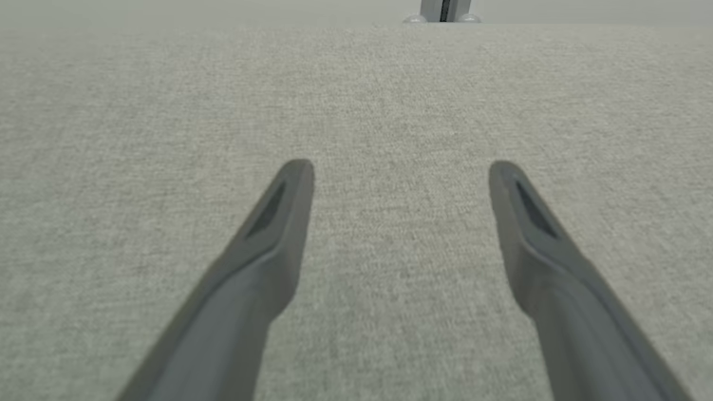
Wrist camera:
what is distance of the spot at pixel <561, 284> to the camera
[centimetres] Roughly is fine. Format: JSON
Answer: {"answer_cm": 7}
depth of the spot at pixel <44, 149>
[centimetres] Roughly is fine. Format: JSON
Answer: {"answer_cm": 18}
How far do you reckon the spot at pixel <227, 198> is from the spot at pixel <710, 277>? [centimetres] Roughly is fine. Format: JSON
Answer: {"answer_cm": 16}
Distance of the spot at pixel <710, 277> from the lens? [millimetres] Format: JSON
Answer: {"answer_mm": 135}
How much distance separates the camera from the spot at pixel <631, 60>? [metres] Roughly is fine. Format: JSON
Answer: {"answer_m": 0.24}
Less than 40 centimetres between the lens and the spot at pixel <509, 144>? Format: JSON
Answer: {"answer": true}
